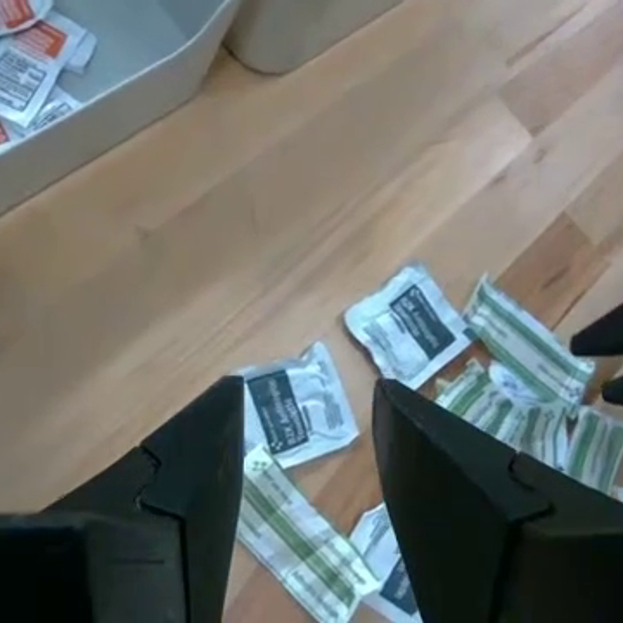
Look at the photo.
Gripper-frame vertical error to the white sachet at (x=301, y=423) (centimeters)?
down: 8.1cm
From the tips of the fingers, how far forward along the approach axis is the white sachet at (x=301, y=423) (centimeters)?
13.4cm
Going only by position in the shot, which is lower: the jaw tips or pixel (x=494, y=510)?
pixel (x=494, y=510)
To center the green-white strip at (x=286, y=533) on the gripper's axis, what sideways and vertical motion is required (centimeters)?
right: 0.1cm; down: 12.1cm
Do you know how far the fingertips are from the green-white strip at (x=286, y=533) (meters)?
0.161m
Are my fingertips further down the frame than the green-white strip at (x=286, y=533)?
no
